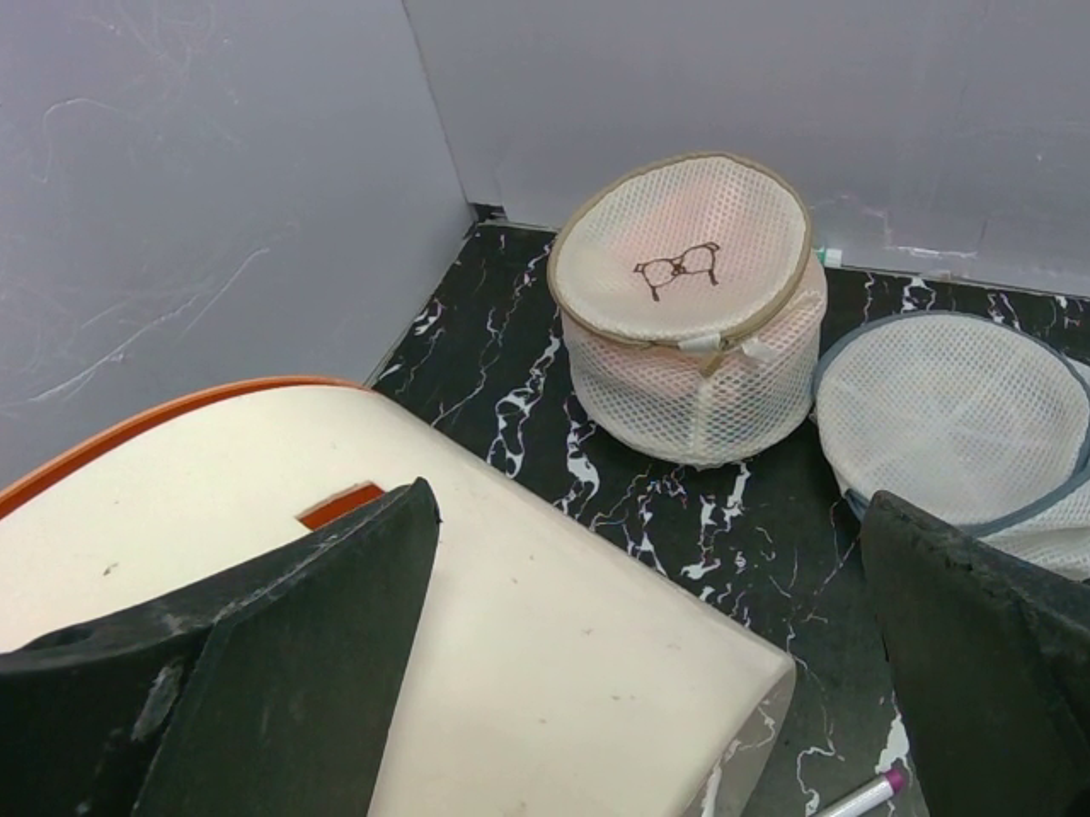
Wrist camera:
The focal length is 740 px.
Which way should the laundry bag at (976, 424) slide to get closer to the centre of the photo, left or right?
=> left
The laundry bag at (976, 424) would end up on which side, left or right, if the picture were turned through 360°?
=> right
